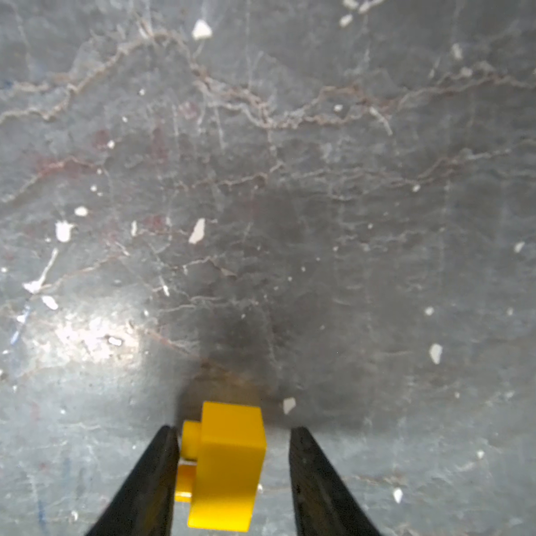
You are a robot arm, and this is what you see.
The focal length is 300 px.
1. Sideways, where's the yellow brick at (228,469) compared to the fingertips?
Roughly 3 millimeters left.
